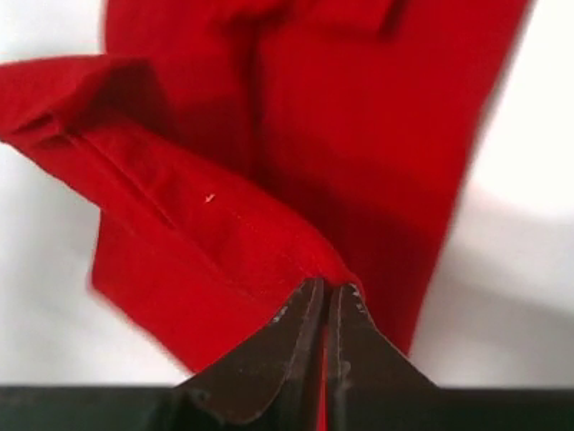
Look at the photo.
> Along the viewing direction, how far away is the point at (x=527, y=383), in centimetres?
about 19.4 cm
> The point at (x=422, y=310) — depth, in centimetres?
about 21.9 cm
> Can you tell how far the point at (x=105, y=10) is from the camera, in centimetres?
about 31.9 cm
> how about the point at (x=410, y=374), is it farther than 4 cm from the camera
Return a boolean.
true
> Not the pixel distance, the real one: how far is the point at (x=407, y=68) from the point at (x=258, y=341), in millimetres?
about 141 mm
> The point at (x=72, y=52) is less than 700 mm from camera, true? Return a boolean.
true
